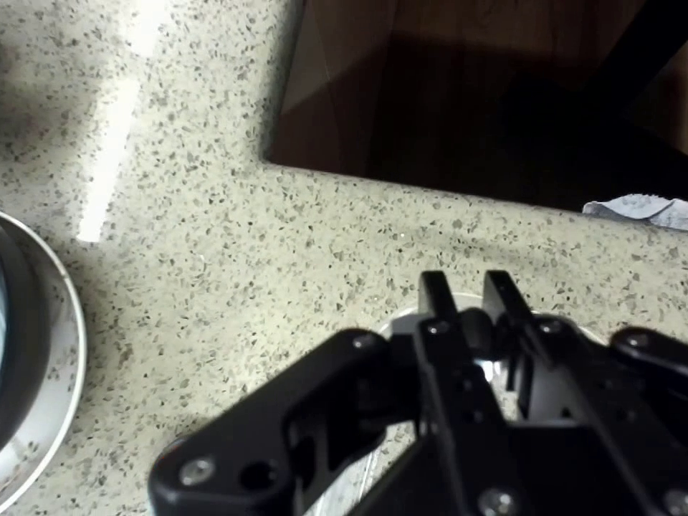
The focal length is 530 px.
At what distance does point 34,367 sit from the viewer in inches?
10.88

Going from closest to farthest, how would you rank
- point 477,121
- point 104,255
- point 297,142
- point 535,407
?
1. point 535,407
2. point 104,255
3. point 297,142
4. point 477,121

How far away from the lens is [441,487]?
0.079m

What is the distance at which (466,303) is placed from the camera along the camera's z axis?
0.978 ft

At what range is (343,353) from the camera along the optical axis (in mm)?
116

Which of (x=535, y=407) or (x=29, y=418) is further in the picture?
(x=29, y=418)

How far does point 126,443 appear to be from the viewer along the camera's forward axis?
30.8 centimetres

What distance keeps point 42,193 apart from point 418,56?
0.986m

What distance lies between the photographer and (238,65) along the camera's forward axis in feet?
1.119

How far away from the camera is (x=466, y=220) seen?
30.7 centimetres

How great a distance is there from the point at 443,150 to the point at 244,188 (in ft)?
2.819

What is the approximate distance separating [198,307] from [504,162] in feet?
3.047

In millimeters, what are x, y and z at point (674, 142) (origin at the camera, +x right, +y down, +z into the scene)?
(731, -255, 1123)

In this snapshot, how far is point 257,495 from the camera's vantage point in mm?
86

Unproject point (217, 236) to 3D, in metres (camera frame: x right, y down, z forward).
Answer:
(-0.076, -0.013, 0.324)

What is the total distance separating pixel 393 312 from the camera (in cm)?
30.3

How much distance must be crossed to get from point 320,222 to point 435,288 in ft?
0.566

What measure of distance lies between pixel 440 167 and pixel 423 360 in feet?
3.422

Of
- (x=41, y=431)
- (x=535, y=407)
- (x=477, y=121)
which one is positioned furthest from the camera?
(x=477, y=121)

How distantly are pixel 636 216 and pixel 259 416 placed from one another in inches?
15.14

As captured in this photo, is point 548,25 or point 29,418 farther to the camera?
point 548,25

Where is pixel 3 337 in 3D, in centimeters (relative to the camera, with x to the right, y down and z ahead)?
(-15.6, 3.7, 25.1)

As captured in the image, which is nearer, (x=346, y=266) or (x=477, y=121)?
(x=346, y=266)
